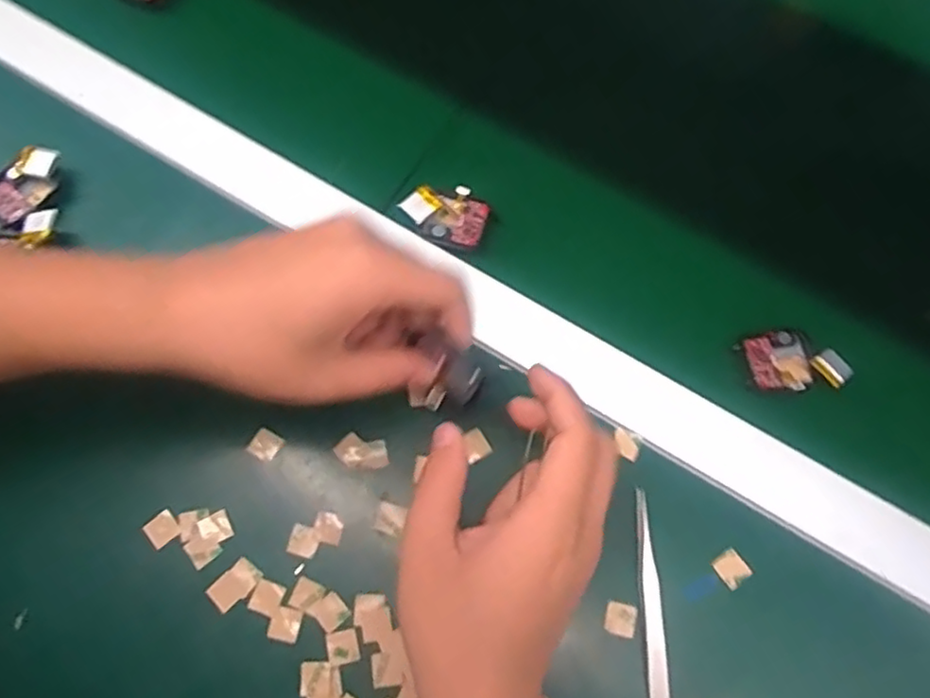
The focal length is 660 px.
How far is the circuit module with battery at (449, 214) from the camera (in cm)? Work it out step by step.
Edge pixels: (397, 207), (490, 207)
Real span ≈ 5.8 cm
Span in the image = 490 − 397 = 93 px
Depth = focal length × real span / span in the image = 660 × 5.8 / 93 = 41.2 cm
